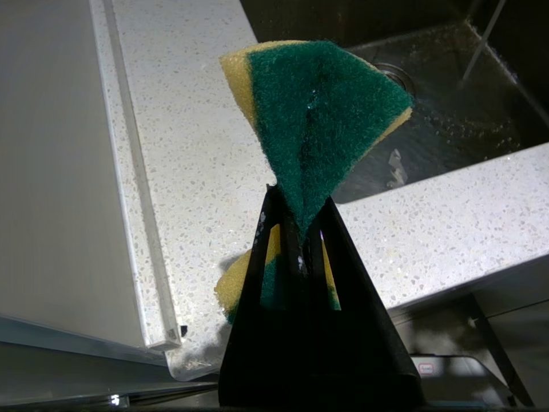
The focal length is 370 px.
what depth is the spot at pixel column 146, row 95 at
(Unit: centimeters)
About 38.8 centimeters.

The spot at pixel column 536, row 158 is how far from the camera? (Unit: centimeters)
I'd estimate 35.4 centimeters.

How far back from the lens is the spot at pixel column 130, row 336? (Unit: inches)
9.2 inches, roughly.

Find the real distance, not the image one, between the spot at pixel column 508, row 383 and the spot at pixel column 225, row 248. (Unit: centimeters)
Estimated: 101.0 centimeters.

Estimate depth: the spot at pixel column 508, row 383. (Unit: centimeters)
Approximately 96.7 centimeters.

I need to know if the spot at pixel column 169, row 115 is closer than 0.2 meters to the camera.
no

